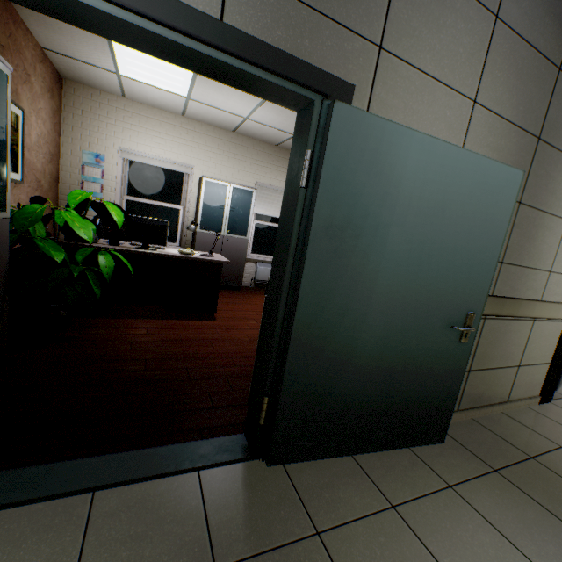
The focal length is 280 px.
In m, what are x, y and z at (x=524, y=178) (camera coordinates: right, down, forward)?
(1.92, -0.80, 2.21)

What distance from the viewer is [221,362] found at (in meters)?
2.89

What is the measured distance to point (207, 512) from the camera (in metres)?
1.38

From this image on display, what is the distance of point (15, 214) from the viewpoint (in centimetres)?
236

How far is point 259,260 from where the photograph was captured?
681cm

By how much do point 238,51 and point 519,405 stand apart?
13.1ft

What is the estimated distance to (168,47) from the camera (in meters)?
1.17

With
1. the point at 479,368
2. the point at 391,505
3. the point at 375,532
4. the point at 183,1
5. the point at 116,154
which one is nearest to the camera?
the point at 183,1

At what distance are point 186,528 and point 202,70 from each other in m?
2.12

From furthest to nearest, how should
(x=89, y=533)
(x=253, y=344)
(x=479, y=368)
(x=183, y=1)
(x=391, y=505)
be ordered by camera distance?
(x=253, y=344), (x=479, y=368), (x=391, y=505), (x=89, y=533), (x=183, y=1)

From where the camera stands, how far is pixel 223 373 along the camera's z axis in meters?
2.68

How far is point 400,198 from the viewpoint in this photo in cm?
157

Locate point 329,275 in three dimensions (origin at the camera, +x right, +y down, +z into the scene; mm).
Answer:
(266, -31, 1531)

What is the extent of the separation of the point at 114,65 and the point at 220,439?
16.4 ft

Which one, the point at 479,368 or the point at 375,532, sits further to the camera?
the point at 479,368

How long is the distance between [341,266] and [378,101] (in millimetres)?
927

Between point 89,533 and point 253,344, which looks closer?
point 89,533

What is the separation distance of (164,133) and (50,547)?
5990mm

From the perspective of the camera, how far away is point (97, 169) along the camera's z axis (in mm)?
5137

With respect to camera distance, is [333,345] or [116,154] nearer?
[333,345]

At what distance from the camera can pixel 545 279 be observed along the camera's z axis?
2.68 meters

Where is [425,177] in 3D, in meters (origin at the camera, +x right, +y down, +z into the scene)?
(0.82, -0.59, 1.60)

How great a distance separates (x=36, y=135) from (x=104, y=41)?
1.61 metres
